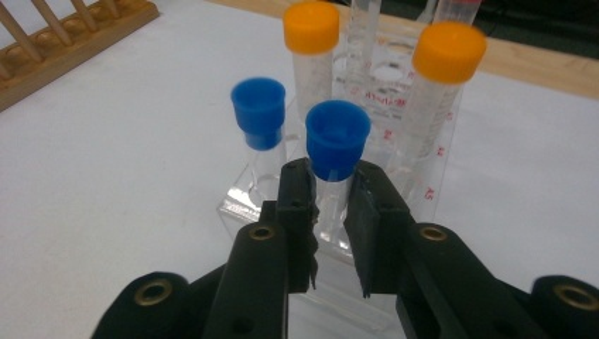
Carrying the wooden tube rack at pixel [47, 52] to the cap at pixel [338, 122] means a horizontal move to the right in the frame.
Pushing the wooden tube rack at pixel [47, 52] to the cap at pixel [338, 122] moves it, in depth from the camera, closer
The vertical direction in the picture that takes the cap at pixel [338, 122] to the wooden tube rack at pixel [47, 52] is up.
